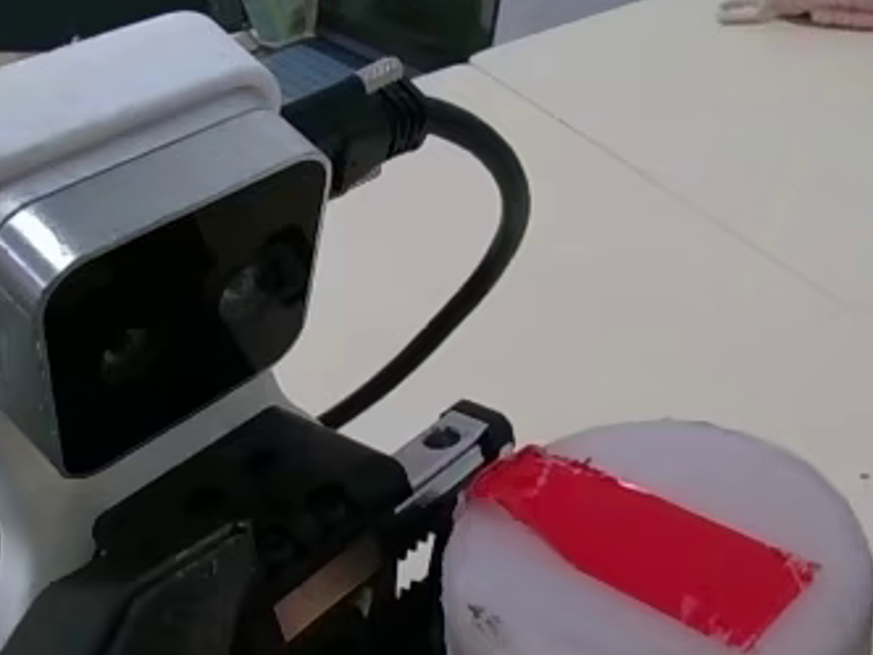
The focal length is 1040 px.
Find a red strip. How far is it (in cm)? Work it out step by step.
Position in the image: (727, 585)
Opposite edges: (479, 477), (783, 609)
Apparent span = √((783 - 479)² + (609 - 477)²) = 331 px
Real span ≈ 3.1 cm
Distance = focal length × real span / apparent span = 1040 × 3.1 / 331 = 9.7 cm
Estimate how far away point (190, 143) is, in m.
0.113
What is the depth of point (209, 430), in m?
0.153
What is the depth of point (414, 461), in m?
0.162
